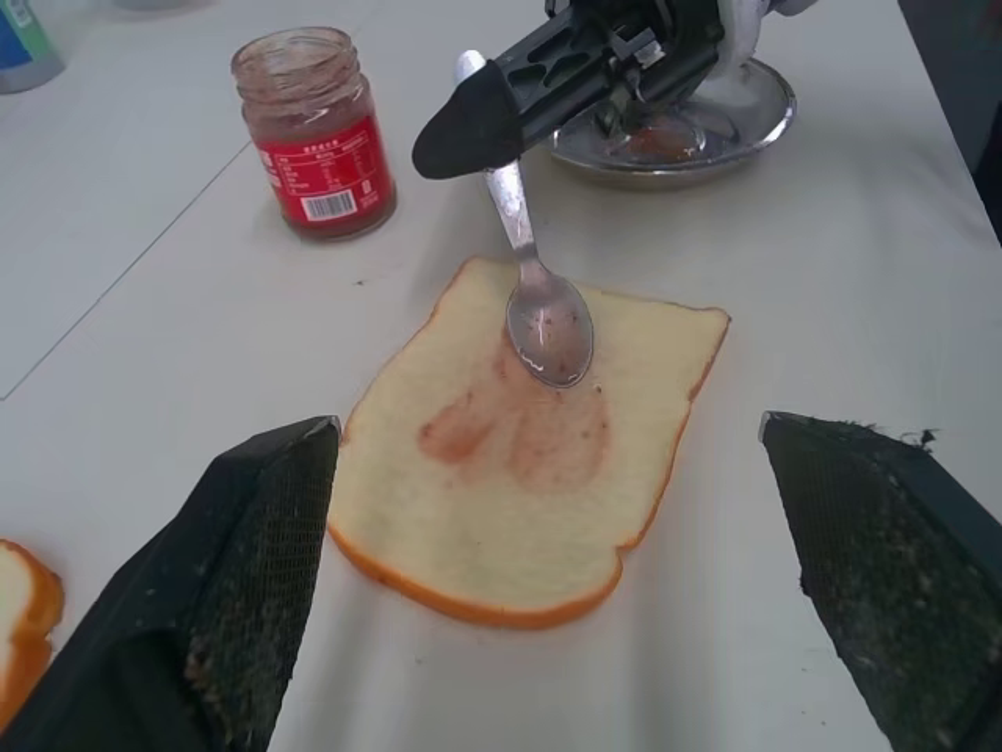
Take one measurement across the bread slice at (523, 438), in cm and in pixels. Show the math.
Real size ≈ 10.6 cm
Opposite edges: (374, 380), (662, 493)
Size in pixels = sqrt((662 - 374)^2 + (493 - 380)^2) = 309 px
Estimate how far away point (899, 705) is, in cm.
6.9
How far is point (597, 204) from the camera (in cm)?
29.9
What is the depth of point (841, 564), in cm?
7.9
